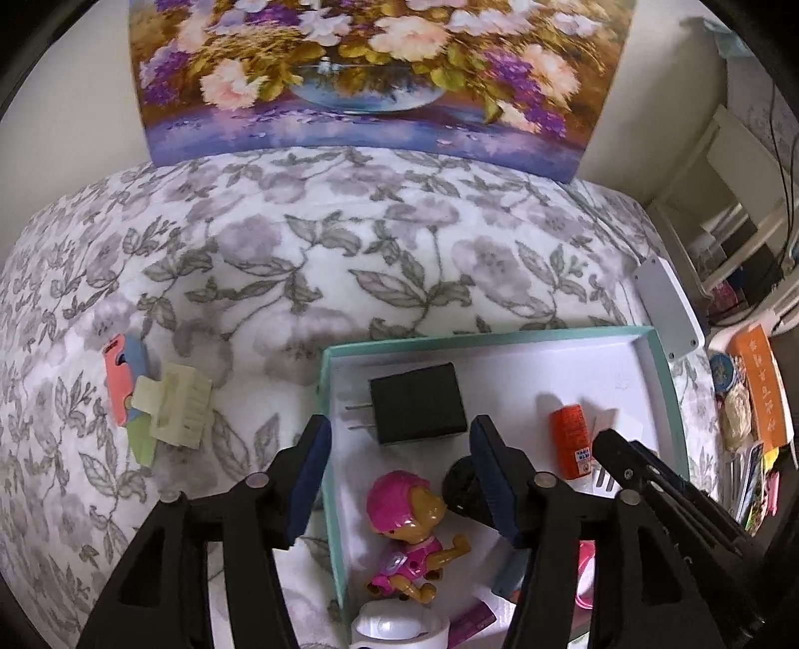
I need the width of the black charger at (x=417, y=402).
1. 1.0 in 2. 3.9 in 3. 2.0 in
3
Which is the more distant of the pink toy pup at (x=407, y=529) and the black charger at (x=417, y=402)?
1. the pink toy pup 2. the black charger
2
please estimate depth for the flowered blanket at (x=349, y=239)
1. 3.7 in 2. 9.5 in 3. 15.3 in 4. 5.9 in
2
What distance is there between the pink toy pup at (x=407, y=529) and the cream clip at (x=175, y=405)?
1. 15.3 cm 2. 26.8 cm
1
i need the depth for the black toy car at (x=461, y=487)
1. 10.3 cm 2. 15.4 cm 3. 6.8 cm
2
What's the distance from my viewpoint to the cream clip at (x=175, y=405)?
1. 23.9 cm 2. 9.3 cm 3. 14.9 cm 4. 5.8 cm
3
